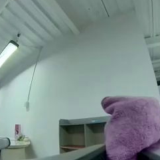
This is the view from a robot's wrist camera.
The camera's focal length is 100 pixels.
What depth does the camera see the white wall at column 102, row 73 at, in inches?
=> Looks like 43.1 in.
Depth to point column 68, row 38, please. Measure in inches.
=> Roughly 74.5 in from the viewpoint.
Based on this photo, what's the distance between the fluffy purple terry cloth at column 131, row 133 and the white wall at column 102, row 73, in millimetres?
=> That's roughly 1053 mm.
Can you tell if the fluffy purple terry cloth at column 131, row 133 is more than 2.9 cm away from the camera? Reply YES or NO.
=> YES
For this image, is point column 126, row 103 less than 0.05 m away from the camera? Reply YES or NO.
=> NO
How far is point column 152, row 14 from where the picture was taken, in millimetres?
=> The camera is 1276 mm from point column 152, row 14.
